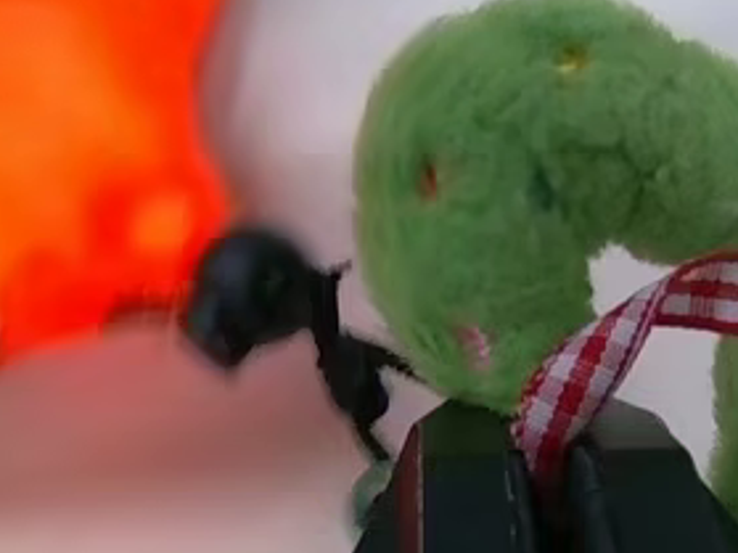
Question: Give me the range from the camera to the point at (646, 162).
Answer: approximately 9.2 cm

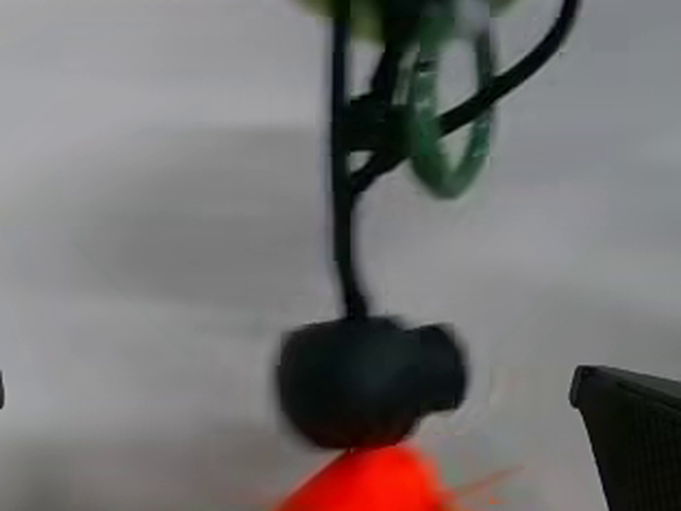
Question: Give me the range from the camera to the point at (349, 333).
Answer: approximately 9.8 cm

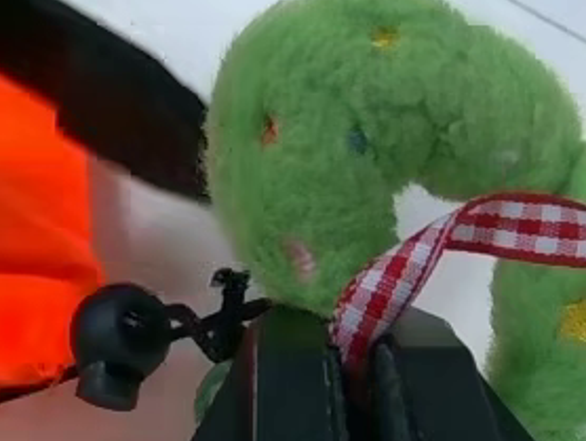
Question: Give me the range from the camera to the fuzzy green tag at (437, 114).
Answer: approximately 9.6 cm

